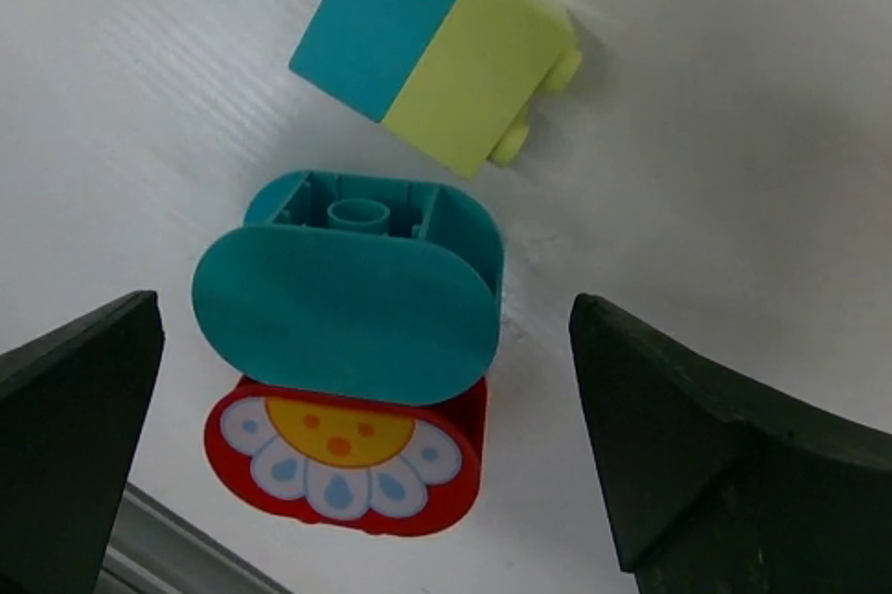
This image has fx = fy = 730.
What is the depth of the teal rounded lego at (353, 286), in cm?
14.2
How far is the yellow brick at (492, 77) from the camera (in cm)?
12.4
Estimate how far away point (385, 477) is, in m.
0.158
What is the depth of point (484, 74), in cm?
12.0
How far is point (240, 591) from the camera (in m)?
0.242
